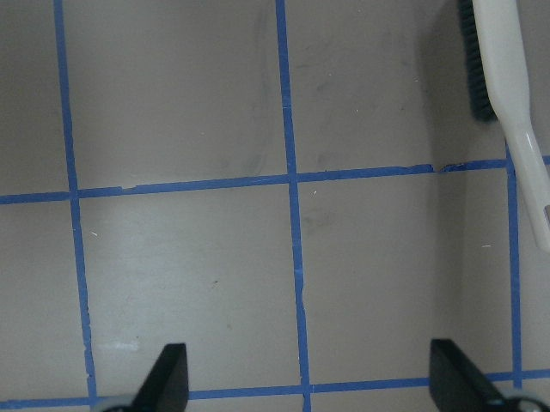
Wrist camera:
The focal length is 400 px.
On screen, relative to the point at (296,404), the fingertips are higher.
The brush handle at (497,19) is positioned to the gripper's right.
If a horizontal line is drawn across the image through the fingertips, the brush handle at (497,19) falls above it.
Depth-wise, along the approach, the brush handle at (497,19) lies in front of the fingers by 234 mm.
